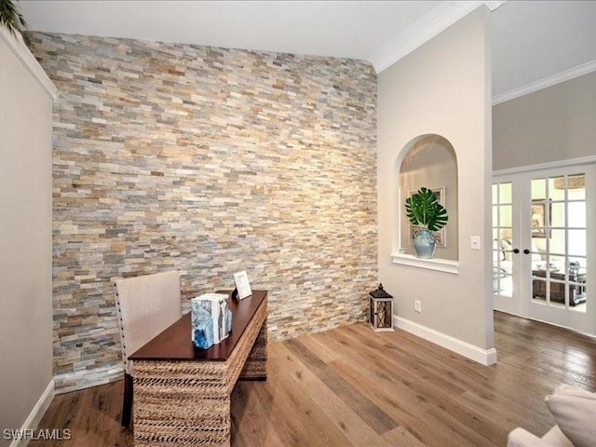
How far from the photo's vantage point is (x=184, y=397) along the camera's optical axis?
1.19m

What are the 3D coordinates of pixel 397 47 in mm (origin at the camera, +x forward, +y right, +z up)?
(3172, 1142, 2032)

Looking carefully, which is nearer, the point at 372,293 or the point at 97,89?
the point at 97,89

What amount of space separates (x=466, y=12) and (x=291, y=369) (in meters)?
3.67

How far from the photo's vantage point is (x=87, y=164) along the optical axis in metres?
2.38

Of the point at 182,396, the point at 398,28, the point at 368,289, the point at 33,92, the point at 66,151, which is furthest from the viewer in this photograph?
the point at 368,289

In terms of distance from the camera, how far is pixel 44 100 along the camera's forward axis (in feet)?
7.01

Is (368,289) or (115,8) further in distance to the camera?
(368,289)

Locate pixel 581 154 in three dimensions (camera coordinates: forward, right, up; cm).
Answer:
(329, 339, 83)

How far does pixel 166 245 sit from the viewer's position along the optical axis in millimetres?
2586

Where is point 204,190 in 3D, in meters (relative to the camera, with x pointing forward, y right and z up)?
(2.73, -0.93, 0.33)

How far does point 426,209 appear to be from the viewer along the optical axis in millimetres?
3123

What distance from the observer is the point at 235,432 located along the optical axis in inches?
68.1

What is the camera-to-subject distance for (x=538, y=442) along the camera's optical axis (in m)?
0.82

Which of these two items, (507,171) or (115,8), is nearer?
(115,8)

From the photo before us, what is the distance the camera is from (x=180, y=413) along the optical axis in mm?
1183

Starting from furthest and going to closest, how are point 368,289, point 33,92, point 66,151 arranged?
1. point 368,289
2. point 66,151
3. point 33,92

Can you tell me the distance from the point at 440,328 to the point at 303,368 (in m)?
1.52

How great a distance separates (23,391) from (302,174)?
110 inches

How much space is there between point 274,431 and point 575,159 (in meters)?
4.38

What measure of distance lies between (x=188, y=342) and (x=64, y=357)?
1705 mm

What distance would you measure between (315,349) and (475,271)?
1.74 metres

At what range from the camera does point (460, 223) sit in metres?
2.74
